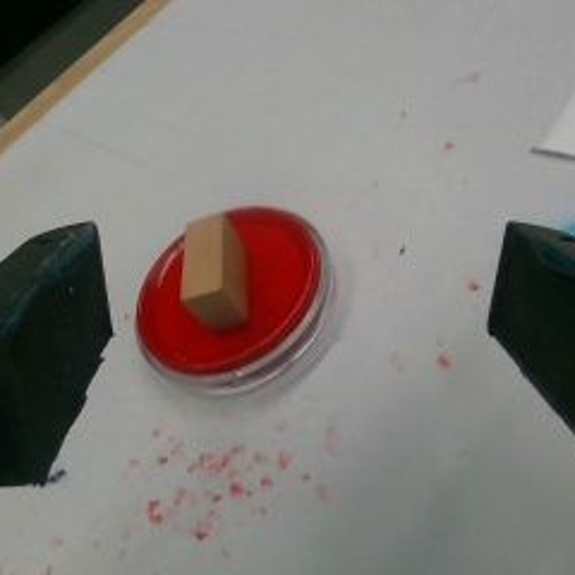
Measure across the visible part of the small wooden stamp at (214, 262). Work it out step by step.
Real size ≈ 3.9 cm
Opposite edges: (214, 216), (214, 329)
Apparent size = 329 − 216 = 113 px
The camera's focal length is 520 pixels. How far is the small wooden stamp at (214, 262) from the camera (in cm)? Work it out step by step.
Distance from the camera = focal length × real size ÷ apparent size = 520 × 3.9 ÷ 113 = 17.9 cm
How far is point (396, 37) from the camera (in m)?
0.275
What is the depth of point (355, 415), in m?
0.163
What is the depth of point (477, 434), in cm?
14.6
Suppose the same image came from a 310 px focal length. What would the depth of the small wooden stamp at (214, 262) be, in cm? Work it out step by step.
Distance from the camera = focal length × real size ÷ apparent size = 310 × 3.9 ÷ 113 = 10.7 cm
